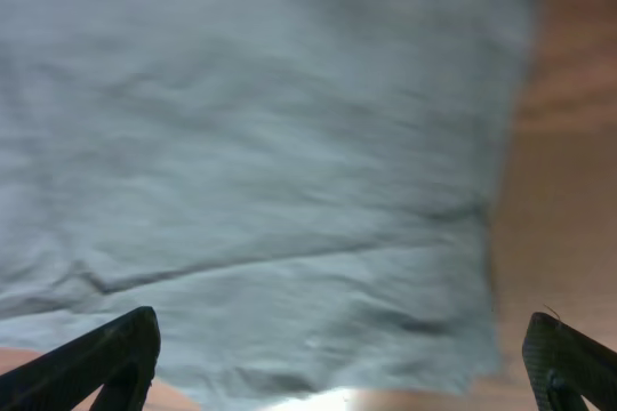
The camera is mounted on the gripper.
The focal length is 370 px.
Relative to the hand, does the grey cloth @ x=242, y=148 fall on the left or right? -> left
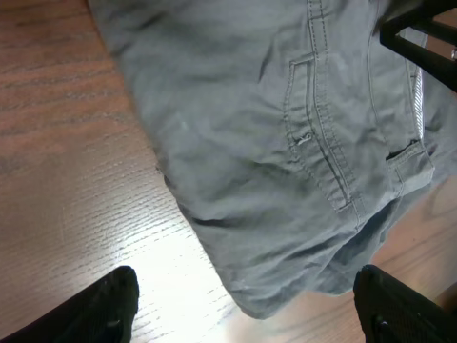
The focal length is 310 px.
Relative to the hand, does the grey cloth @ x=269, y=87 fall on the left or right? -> right
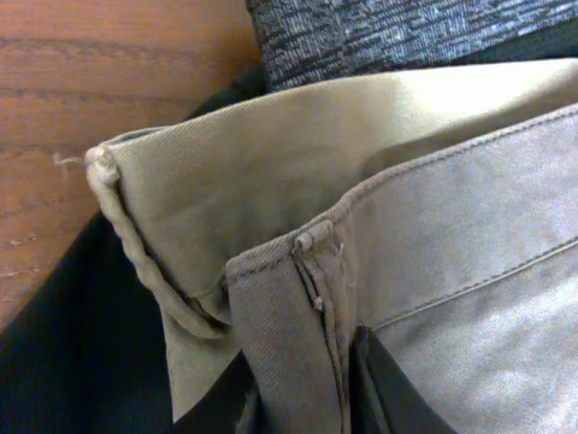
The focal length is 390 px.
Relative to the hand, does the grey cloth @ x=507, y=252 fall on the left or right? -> right
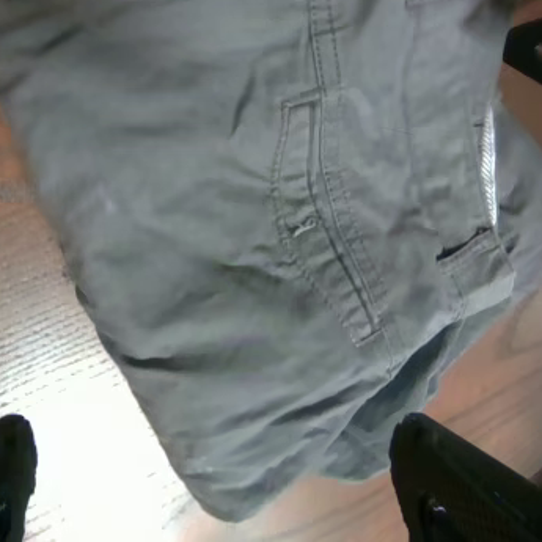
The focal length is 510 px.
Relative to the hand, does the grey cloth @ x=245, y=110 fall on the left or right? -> right
